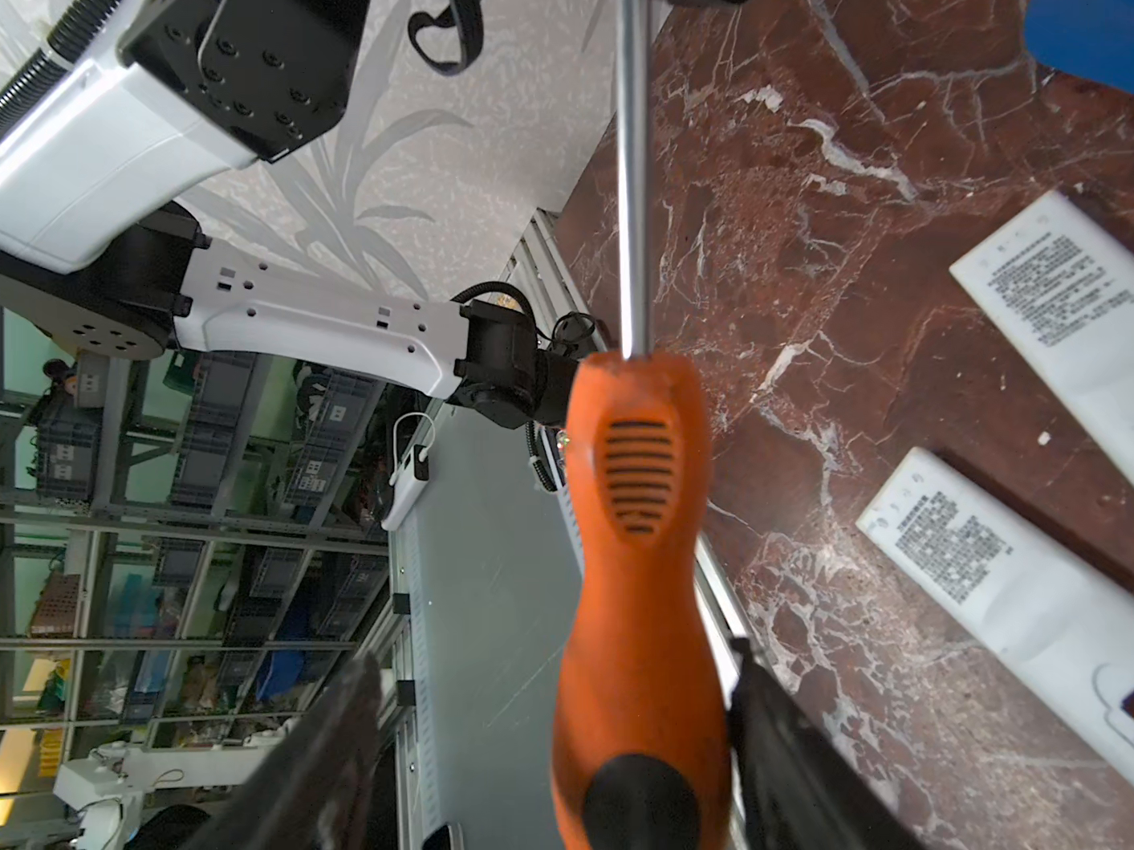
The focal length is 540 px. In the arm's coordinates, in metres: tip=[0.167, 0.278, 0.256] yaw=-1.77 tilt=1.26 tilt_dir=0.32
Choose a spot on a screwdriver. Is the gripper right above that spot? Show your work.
Screwdriver: pixel (638, 753)
Going straight down, the gripper lands at: (1049, 684)
Gap right in the image: about 0.019 m, after correcting for the viewing angle (in raw pixels, the point is left of the landing spot)
Gap up in the image: about -0.008 m
Image right, in the arm's axes = (cos(yaw), sin(yaw)) = (cos(-1.77), sin(-1.77)) = (-0.198, -0.980)
Image up, in the arm's axes = (-sin(yaw), cos(yaw)) = (0.980, -0.198)
Move = gap right * image right + gap up * image up = 0.019 * (-0.198, -0.980) + (-0.008) * (0.980, -0.198) = (-0.012, -0.017) m
New position = tip + move = (0.167, 0.278) + (-0.012, -0.017) = (0.155, 0.261) m
Distance to move = sqrt((-0.012)^2 + (-0.017)^2) = 0.021 m
Lined up (within 0.02 m)? 0.021 >= 0.02, so no
